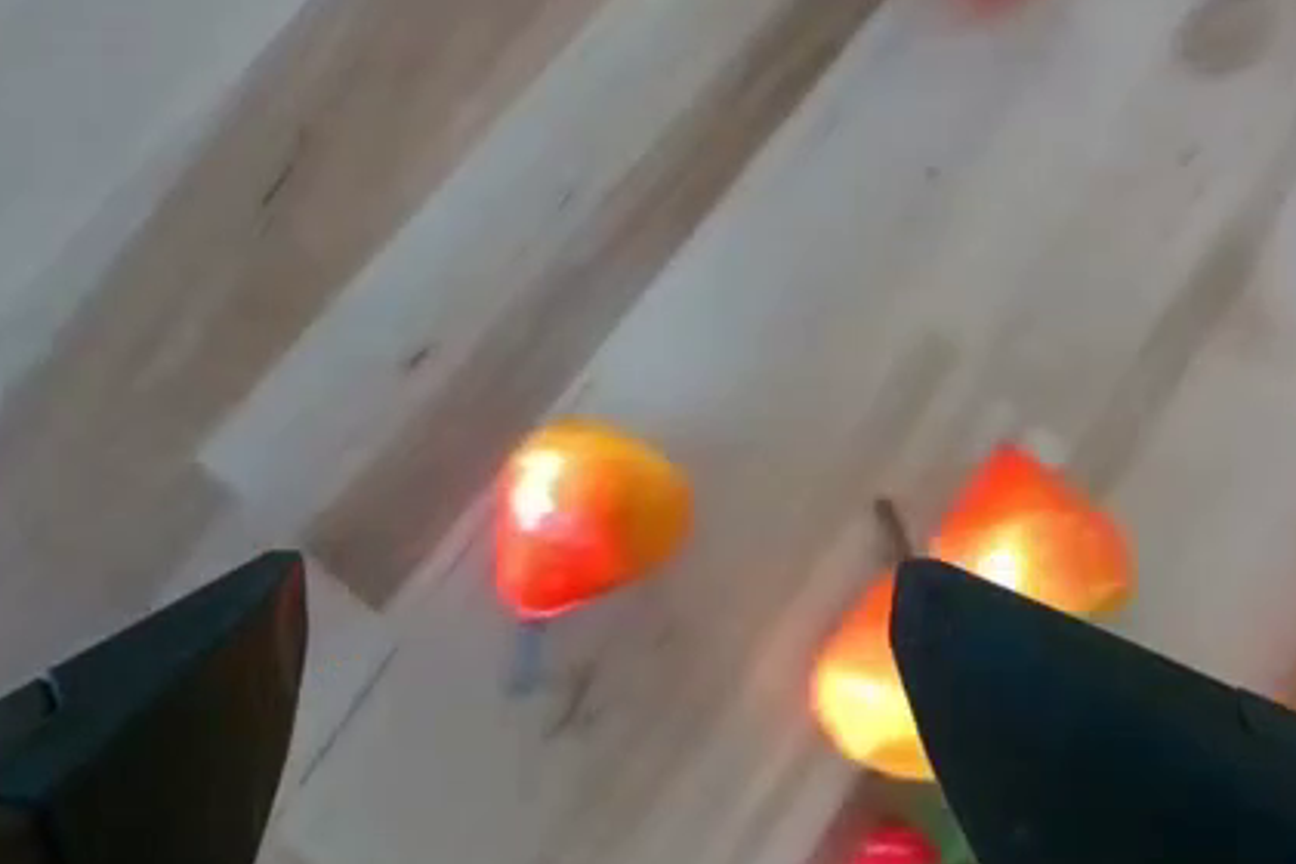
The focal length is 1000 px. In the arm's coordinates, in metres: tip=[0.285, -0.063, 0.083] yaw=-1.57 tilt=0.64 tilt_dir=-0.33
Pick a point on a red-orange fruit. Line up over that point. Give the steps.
Red-orange fruit: pixel (584, 516)
Going straight down, the gripper lands at: (467, 639)
Offset right in the image ≈ 0.013 m
Offset up in the image ≈ 0.018 m
Image right, in the arm's axes = (cos(yaw), sin(yaw)) = (cos(-1.57), sin(-1.57)) = (0.001, -1.000)
Image up, in the arm's axes = (-sin(yaw), cos(yaw)) = (1.000, 0.001)
Move = offset right × image right + offset up × image up = 0.013 × (0.001, -1.000) + 0.018 × (1.000, 0.001) = (0.018, -0.013) m
New position = tip + move = (0.285, -0.063) + (0.018, -0.013) = (0.303, -0.076) m
Length of the move = √(0.018² + (-0.013)²) = 0.022 m
Already lined up (within 0.02 m)? 0.022 ≥ 0.02, so no
